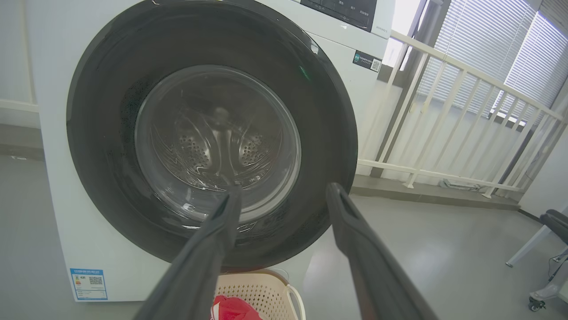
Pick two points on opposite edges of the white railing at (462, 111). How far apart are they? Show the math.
Actual span: about 87.7 cm
Endpoints: (433, 176), (481, 71)
Apparent span = sqrt((481 - 433)^2 + (176 - 71)^2) = 115 px
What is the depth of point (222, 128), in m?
0.46
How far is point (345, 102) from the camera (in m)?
0.34
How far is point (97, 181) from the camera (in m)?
0.36
